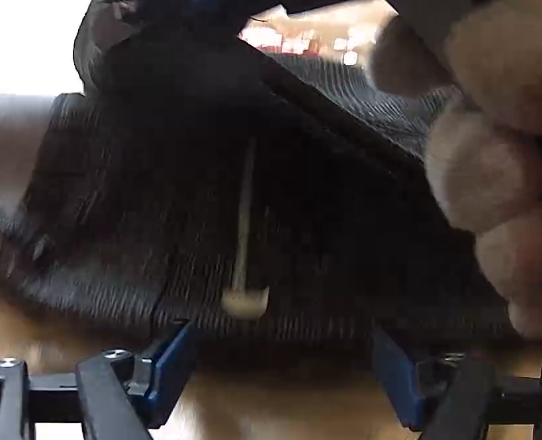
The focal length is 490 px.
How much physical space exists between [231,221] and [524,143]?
0.469ft

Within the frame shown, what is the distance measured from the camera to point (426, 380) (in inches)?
3.76

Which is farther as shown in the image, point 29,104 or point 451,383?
point 29,104

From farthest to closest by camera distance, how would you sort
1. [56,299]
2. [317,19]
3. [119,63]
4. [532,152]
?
[317,19]
[56,299]
[119,63]
[532,152]

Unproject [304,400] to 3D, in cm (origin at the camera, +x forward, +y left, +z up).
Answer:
(18.7, -1.3, -7.2)

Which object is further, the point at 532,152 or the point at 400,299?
the point at 400,299

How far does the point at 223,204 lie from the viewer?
20.8 cm

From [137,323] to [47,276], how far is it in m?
0.048

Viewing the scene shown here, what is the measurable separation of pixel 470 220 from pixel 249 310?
119 mm

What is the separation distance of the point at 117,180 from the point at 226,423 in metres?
0.113

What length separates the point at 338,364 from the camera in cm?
19.9

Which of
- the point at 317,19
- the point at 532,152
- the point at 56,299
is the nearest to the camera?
the point at 532,152

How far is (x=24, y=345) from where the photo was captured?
195 mm

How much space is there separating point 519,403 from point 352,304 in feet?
0.367

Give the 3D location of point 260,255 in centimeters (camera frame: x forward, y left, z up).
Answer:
(20.0, 0.4, -1.4)

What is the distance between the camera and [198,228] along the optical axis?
204 mm

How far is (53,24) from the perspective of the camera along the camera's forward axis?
0.440 m

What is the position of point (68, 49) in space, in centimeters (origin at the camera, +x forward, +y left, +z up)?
(39.6, 18.1, 15.1)

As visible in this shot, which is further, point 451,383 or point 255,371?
point 255,371

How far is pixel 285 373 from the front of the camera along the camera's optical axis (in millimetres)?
195

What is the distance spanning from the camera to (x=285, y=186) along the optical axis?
21.0 cm

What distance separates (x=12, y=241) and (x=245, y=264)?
0.339 ft

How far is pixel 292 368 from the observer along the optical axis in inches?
7.75
